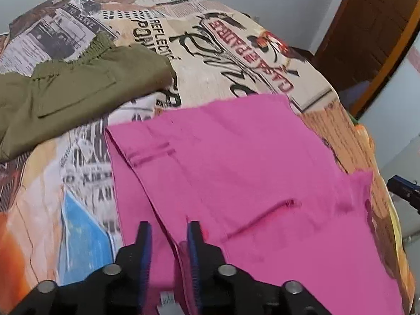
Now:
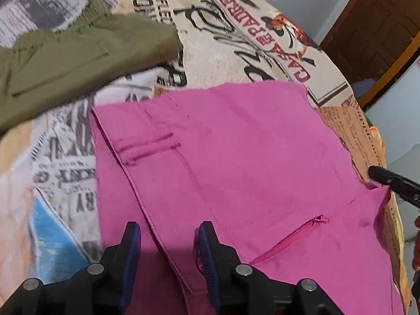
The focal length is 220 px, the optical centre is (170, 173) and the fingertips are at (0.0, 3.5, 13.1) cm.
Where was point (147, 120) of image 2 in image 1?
[149, 134]
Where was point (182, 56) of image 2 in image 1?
[176, 80]
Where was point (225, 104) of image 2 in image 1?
[213, 119]
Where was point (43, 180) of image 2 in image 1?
[70, 180]
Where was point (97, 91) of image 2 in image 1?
[109, 113]
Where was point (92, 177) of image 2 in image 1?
[109, 177]
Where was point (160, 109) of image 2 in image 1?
[159, 125]
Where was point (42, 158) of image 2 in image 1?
[68, 165]
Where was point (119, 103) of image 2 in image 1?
[127, 122]
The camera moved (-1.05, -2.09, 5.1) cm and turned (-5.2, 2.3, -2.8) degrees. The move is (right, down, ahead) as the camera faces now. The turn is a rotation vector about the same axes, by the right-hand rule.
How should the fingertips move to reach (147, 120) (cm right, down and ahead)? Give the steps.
Same point in image 1: (149, 134)
Lens distortion: small
With the camera's turn undone = (149, 134) rotated by (5.2, -2.3, 2.8) degrees = (142, 112)
Shift in y = 112 − 120 = -8 px, too small to triangulate
Estimated depth ≈ 18.1 cm
Right of the camera = (x − centre x) × depth / focal length = (147 − 170) × 18.1 / 220 = -1.9 cm
Down from the camera = (y − centre y) × depth / focal length = (120 − 173) × 18.1 / 220 = -4.4 cm
Offset = (right, down, depth) − fingertips = (-1.9, -4.4, 18.1) − (0.0, 3.5, 13.1) = (-1.9, -7.9, 5.0) cm
Between the fingers? no
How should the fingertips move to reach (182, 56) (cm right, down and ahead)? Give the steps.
Same point in image 1: (176, 80)
Lens distortion: significant, but it mostly cancels in the depth
With the camera's turn undone = (176, 80) rotated by (5.2, -2.3, 2.8) degrees = (172, 56)
Shift in x = 172 − 182 = -10 px
Pixels from centre = 172 − 170 = 2 px
Depth = (focal length × move right − pixels from centre × move ahead) / shift = (220 × (-1.05) − 2 × 5.1) / (-10) = (-231 − 10.2) / (-10) = -241.2 / (-10) = 24.1 cm
Right of the camera ≈ 1.5 cm
Down from the camera ≈ -14.3 cm
Offset = (right, down, depth) − fingertips = (1.5, -14.3, 24.1) − (0.0, 3.5, 13.1) = (1.5, -17.8, 11.0) cm
Between the fingers? no
